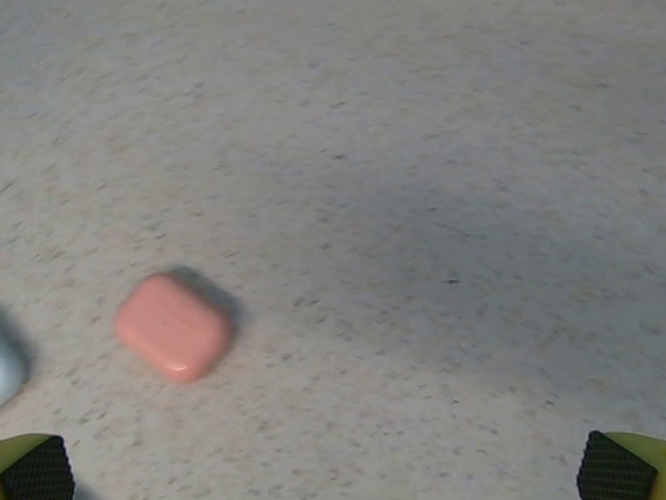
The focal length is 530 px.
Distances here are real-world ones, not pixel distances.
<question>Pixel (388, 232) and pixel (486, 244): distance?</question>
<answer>5.6 centimetres</answer>
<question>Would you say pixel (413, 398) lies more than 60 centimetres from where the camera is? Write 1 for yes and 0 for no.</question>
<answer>0</answer>
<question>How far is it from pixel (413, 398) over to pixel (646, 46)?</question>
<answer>29.2 centimetres</answer>
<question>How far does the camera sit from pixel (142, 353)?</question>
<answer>26.5 centimetres</answer>
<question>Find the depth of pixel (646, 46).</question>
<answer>36.8 centimetres</answer>
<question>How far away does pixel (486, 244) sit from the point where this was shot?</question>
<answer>30.9 centimetres</answer>
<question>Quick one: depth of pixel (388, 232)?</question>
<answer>31.1 centimetres</answer>
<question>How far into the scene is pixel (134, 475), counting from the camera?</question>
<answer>25.6 centimetres</answer>
